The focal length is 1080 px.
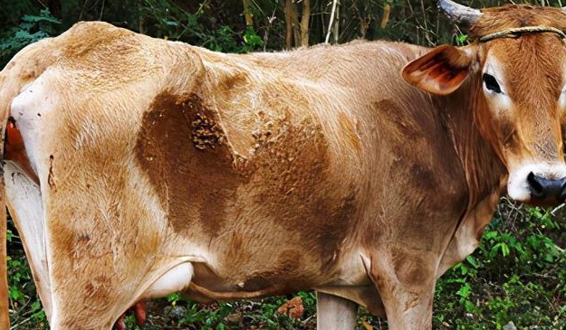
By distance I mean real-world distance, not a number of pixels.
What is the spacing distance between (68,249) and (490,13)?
2206mm

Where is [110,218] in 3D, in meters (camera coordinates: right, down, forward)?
(-0.64, 0.20, 4.08)

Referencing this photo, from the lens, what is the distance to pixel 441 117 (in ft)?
16.8

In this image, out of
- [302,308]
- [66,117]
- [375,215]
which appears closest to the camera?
[66,117]

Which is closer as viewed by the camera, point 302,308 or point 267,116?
point 267,116

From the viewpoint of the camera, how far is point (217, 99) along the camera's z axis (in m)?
4.35

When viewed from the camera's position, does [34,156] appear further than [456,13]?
No

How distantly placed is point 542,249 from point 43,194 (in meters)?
4.53

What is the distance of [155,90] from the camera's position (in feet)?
13.7

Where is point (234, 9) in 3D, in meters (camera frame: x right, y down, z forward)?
(-0.37, -1.18, 8.23)

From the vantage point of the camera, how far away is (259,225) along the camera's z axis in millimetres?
4472

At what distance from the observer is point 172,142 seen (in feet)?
13.8

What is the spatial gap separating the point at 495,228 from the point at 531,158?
308 cm

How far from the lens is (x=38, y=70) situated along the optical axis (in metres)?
4.16

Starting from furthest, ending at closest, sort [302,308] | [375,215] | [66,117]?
1. [302,308]
2. [375,215]
3. [66,117]

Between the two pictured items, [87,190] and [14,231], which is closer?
[87,190]

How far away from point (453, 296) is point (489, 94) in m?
2.63

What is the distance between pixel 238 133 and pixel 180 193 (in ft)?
1.15

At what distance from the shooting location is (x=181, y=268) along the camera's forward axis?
169 inches

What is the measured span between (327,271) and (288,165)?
1.94 ft

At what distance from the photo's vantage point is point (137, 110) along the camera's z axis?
412 cm

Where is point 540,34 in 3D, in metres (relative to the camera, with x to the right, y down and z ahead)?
(1.15, -0.58, 4.79)

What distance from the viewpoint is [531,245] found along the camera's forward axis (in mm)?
7678
